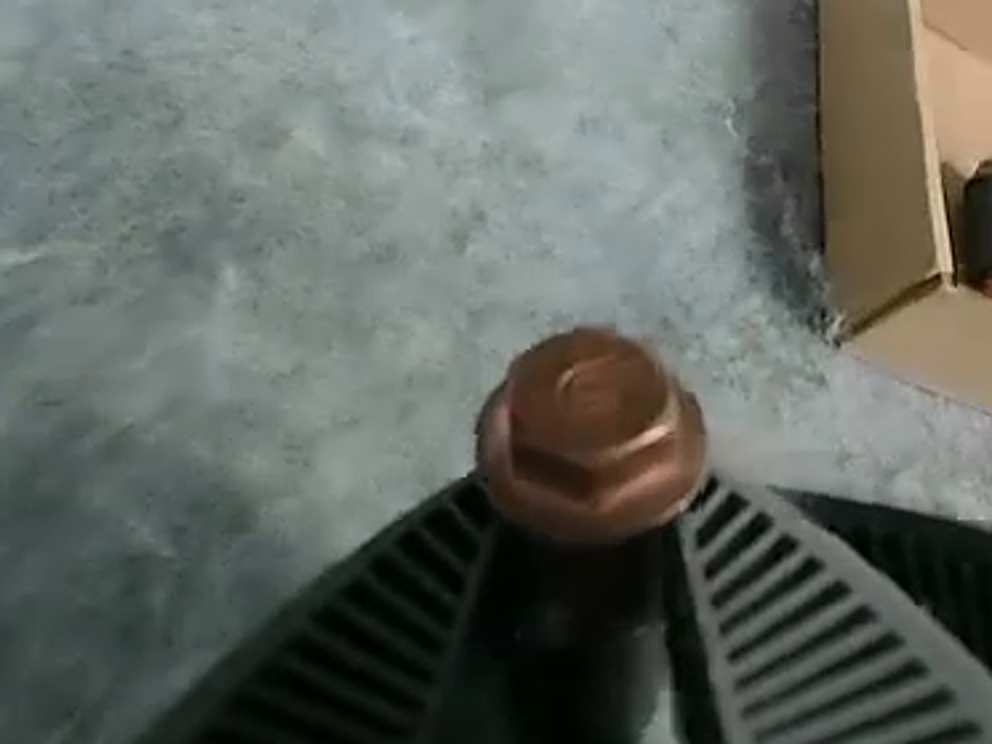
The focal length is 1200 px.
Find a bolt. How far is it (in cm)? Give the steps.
Location: (588, 436)
Opposite edges: (510, 364), (666, 521)
Apparent span = √((666 - 510)² + (521 - 364)²) = 221 px
Physical span ≈ 2.2 cm
Depth = focal length · physical span / apparent span = 1200 · 2.2 / 221 = 11.9 cm
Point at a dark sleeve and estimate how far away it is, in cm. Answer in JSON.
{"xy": [588, 641], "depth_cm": 12.3}
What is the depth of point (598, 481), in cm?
11.3
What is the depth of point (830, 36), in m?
0.321
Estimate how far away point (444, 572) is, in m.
0.108
